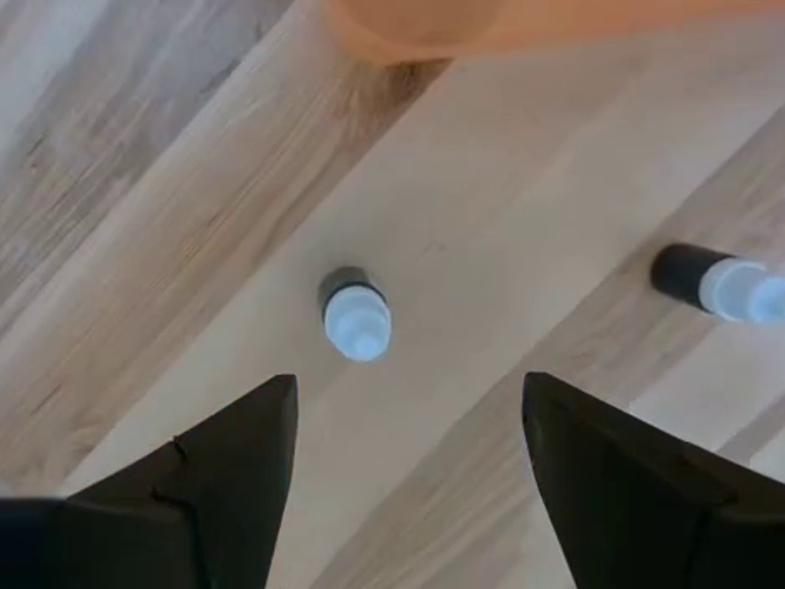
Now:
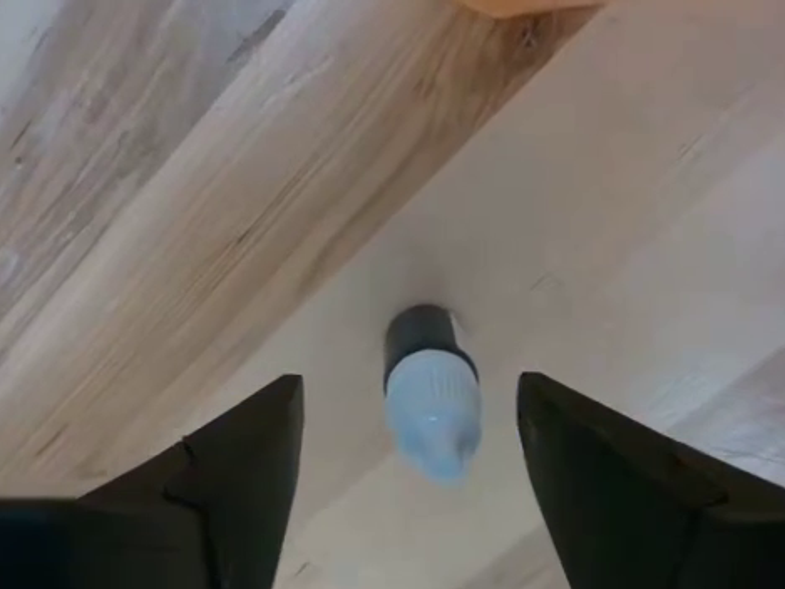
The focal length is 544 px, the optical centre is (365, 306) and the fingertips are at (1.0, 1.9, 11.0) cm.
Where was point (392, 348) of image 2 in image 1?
[325, 295]
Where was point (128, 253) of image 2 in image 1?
[121, 235]
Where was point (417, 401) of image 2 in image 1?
[346, 322]
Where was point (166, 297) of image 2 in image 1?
[153, 267]
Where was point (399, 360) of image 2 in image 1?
[331, 297]
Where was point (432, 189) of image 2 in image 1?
[349, 181]
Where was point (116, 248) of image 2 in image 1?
[111, 232]
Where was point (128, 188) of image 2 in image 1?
[122, 185]
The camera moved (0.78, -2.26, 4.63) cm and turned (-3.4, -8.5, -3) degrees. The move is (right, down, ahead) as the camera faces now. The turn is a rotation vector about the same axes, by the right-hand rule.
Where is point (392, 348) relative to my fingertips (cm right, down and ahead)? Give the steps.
In image 1: (325, 295)
Lens distortion: small
Corrected for the turn = (325, 295) rotated by (3.4, 8.5, 3) degrees = (407, 263)
Disparity in y = 263 - 348 = -85 px
Pixels from centre = 263 - 306 = -43 px
Depth = (focal length × move down - pixels from centre × move ahead) / disparity = (544 × (-2.26) - (-43) × 4.63) / (-85) = (-1229.44 - (-199.09)) / (-85) = -1030.35 / (-85) = 12.1 cm
Right of the camera = (x - centre x) × depth / focal length = (392 - 365) × 12.1 / 544 = 0.6 cm
Down from the camera = (y - centre y) × depth / focal length = (348 - 306) × 12.1 / 544 = 0.9 cm
Offset = (right, down, depth) - fingertips = (0.6, 0.9, 12.1) - (1.0, 1.9, 11.0) = (-0.4, -1.0, 1.1) cm
Between the fingers? maybe
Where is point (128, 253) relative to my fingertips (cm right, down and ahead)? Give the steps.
In image 1: (121, 235)
Lens distortion: small
Corrected for the turn = (121, 235) rotated by (3.4, 8.5, 3) degrees = (215, 196)
Disparity in x = 215 - 128 = 87 px
Pixels from centre = 215 - 365 = -150 px
Depth = (focal length × move right - pixels from centre × move ahead) / disparity = (544 × 0.78 - (-150) × 4.63) / 87 = (424.32 - (-694.5)) / 87 = 1118.82 / 87 = 12.9 cm
Right of the camera = (x - centre x) × depth / focal length = (128 - 365) × 12.9 / 544 = -5.6 cm
Down from the camera = (y - centre y) × depth / focal length = (253 - 306) × 12.9 / 544 = -1.3 cm
Offset = (right, down, depth) - fingertips = (-5.6, -1.3, 12.9) - (1.0, 1.9, 11.0) = (-6.6, -3.2, 1.9) cm
Between the fingers? no
